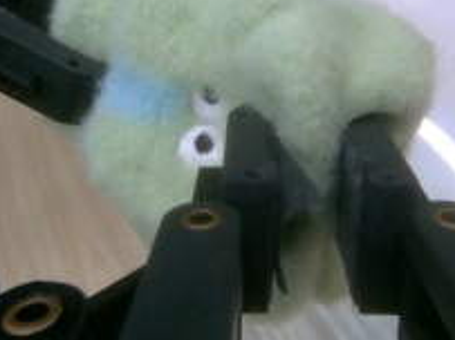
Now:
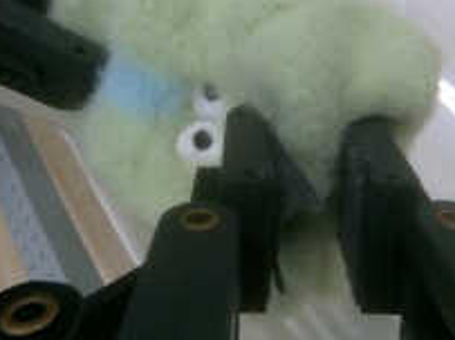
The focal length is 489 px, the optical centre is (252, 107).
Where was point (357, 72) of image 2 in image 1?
moved
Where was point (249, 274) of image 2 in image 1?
on the gripper
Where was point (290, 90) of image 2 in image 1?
moved
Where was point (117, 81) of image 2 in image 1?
moved
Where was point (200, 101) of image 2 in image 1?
moved
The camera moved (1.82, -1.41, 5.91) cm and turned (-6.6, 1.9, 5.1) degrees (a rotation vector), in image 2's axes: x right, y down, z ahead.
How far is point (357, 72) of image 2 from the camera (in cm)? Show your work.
Same point in image 1: it moved, so can't triangulate
Depth by eye ≈ 9.2 cm
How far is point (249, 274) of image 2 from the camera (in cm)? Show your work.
Same point in image 1: it moves with the camera, so can't triangulate
Depth by eye ≈ 7.5 cm
